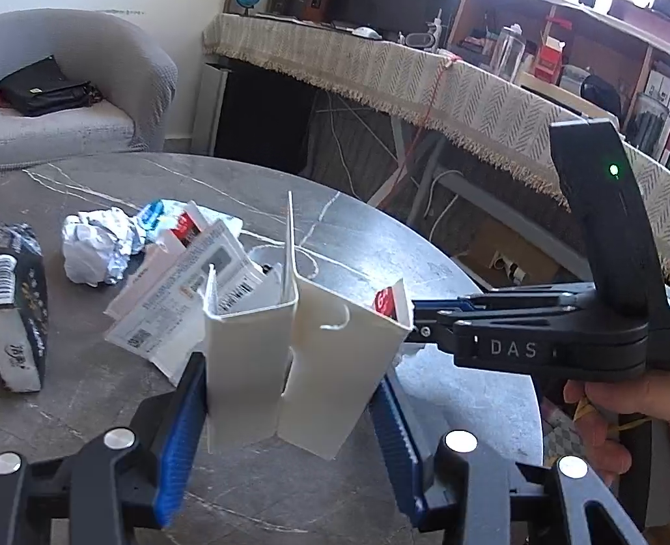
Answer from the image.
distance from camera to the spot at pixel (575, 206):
0.135 m
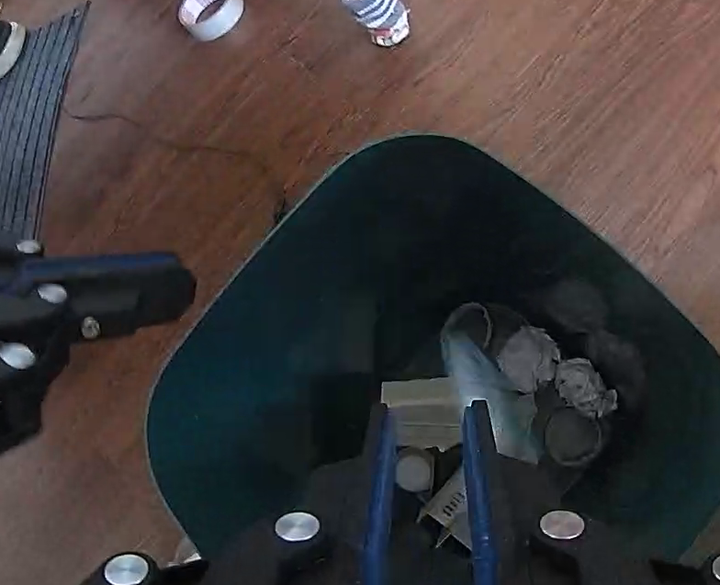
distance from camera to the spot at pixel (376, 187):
0.272 m
